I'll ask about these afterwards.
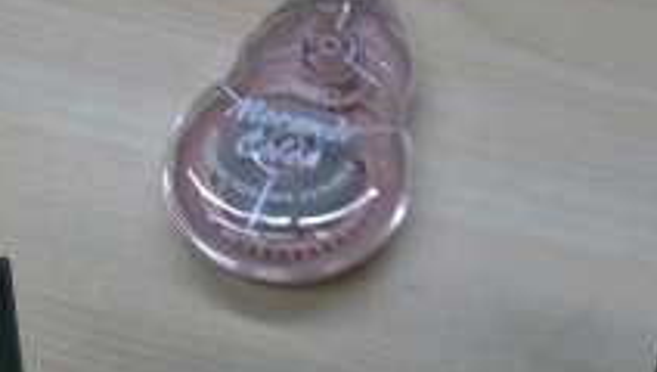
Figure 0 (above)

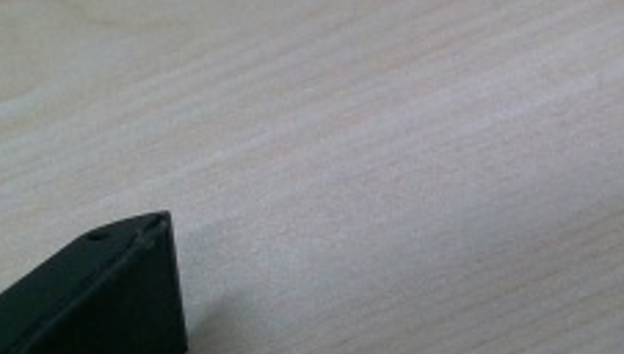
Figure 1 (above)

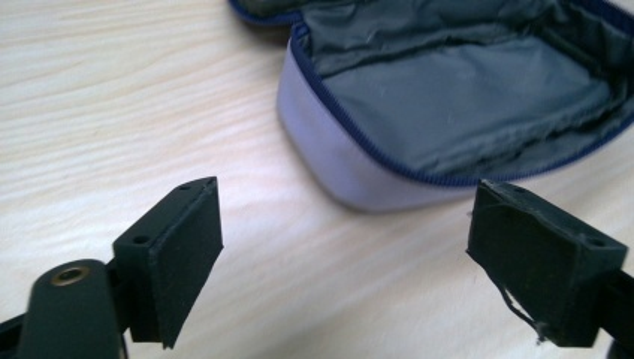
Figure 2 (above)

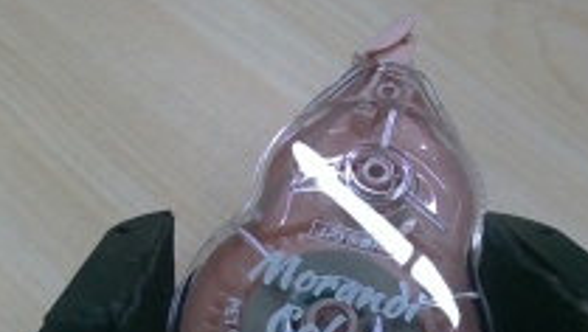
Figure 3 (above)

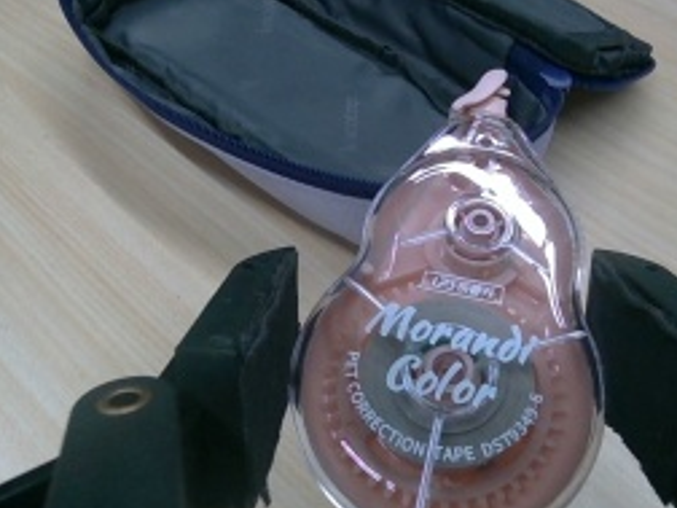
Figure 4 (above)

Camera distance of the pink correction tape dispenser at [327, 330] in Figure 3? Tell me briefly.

0.077 metres or so.

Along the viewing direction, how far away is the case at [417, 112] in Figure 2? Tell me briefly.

Approximately 0.194 metres.

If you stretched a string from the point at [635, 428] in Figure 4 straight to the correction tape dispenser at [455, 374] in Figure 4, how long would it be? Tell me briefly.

Close to 0.028 metres.

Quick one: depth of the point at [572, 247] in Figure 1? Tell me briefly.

Close to 0.099 metres.

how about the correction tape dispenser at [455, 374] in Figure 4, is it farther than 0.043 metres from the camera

Yes.

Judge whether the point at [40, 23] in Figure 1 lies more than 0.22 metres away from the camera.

No.

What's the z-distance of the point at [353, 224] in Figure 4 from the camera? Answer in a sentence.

I'd estimate 0.208 metres.

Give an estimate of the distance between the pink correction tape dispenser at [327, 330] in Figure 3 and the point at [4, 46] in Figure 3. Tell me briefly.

Estimated: 0.140 metres.

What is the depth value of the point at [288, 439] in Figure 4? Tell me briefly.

0.192 metres, roughly.

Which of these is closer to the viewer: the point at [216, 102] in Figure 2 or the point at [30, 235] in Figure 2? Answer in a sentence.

The point at [30, 235] in Figure 2 is closest.

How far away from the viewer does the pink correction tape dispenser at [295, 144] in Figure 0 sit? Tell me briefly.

0.140 metres, roughly.

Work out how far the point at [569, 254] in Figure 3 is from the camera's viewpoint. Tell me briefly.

0.079 metres.

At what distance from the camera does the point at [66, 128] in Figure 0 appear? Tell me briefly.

About 0.159 metres.

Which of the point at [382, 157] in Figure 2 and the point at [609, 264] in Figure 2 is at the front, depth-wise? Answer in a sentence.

The closer one is the point at [609, 264] in Figure 2.

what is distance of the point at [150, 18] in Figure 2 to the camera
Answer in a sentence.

I'd estimate 0.220 metres.

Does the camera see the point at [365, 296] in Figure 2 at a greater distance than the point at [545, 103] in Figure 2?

No.

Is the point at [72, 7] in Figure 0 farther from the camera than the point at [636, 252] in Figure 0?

Yes.

